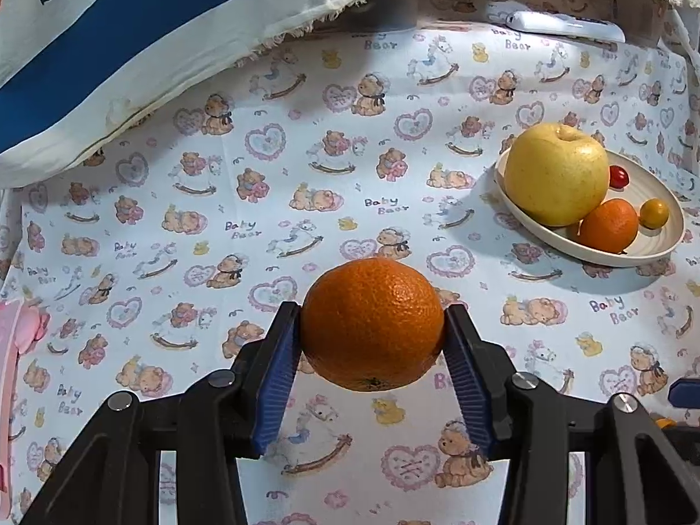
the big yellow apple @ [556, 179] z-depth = 22.6 cm.
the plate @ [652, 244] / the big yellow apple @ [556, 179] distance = 12.9 cm.
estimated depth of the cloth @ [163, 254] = 28.9 cm.
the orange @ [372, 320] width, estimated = 4.5 cm.
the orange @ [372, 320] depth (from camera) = 9.9 cm.
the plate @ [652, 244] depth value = 24.0 cm.
